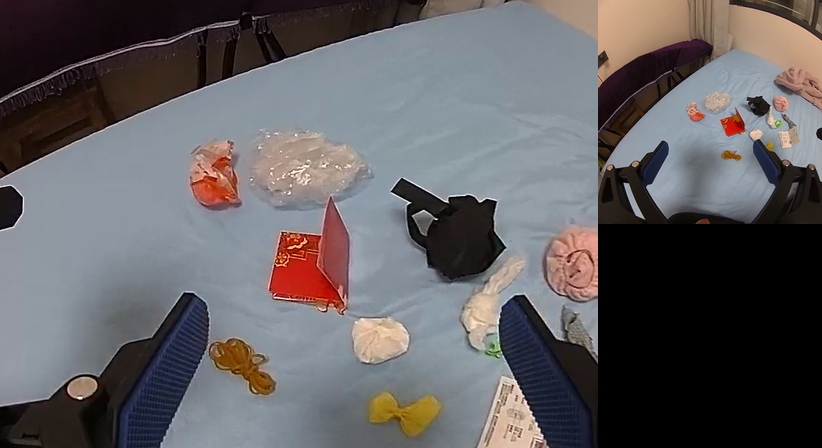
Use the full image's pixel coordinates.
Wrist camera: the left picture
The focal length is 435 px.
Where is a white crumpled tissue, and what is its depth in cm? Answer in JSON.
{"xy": [379, 338], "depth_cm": 41.6}
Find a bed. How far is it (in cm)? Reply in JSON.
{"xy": [496, 101], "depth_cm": 68.6}
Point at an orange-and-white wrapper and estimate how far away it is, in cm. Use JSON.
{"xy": [215, 184], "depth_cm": 51.3}
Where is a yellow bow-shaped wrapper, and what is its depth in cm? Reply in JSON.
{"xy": [406, 412], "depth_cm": 37.7}
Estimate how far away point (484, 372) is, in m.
0.41
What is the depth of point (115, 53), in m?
0.74
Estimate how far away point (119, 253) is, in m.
0.49
